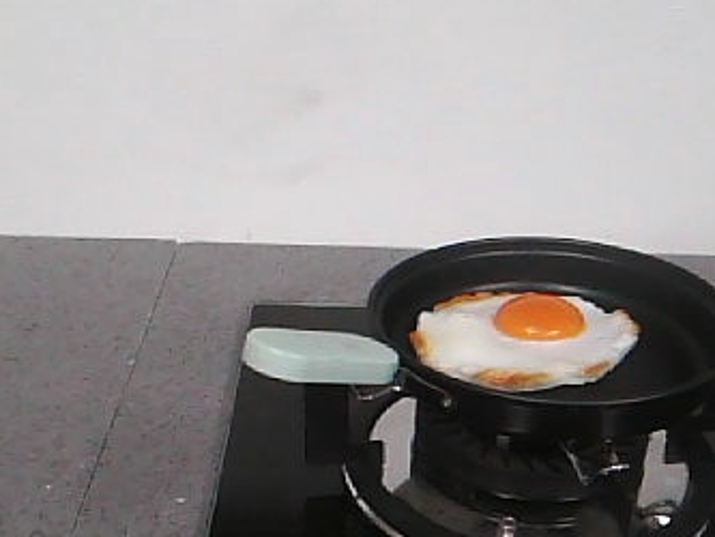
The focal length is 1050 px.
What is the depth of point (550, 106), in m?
0.691
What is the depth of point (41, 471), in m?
0.505
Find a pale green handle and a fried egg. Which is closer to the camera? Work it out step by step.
Pale green handle: pixel (299, 357), depth ≈ 37.0 cm
Fried egg: pixel (494, 338), depth ≈ 47.2 cm
Depths: 37.0 < 47.2
Closer: pale green handle
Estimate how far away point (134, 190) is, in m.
0.713
